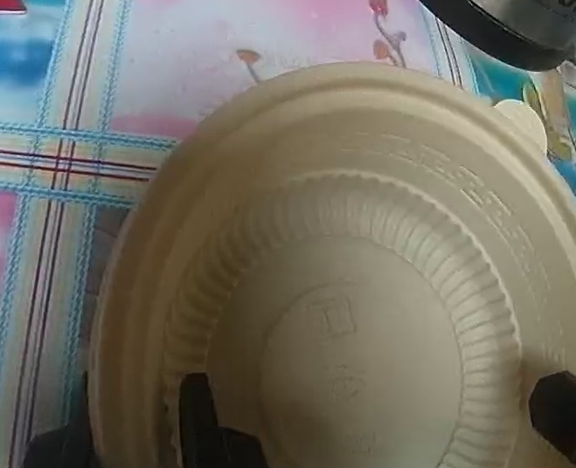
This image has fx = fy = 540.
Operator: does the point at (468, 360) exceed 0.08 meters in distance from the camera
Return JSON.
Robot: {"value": true}
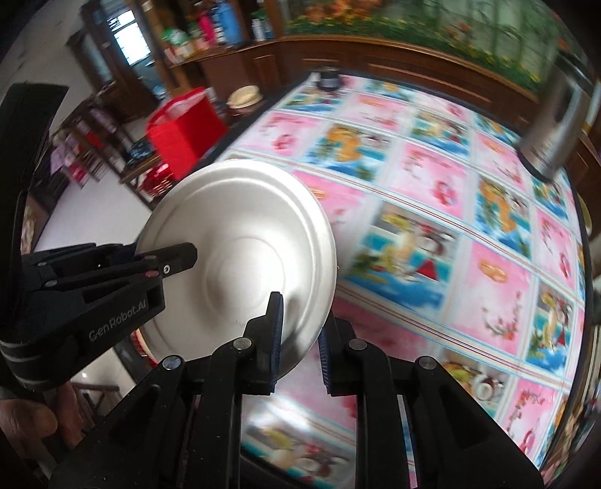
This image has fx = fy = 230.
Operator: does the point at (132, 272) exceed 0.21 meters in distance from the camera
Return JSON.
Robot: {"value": false}
